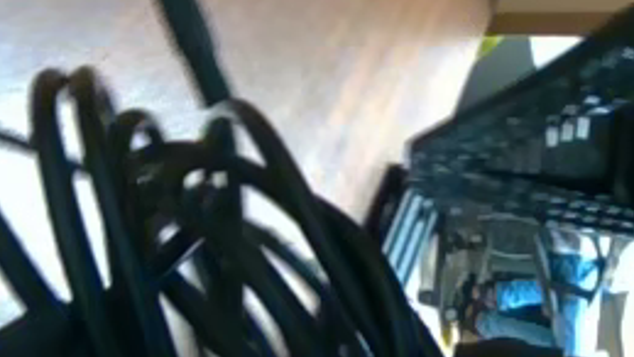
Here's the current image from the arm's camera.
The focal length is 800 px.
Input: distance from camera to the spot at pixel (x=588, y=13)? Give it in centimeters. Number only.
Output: 86.3
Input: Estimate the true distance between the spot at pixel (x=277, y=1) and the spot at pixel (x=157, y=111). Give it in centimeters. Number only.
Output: 12.6
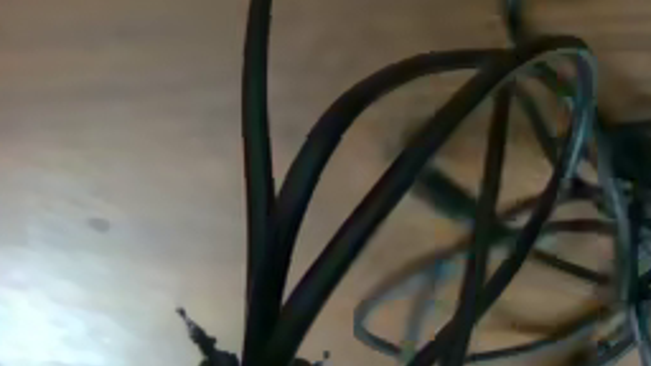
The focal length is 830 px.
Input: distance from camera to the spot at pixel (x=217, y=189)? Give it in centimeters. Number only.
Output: 29.8
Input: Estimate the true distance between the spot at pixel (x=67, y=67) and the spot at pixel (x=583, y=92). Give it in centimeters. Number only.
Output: 17.7
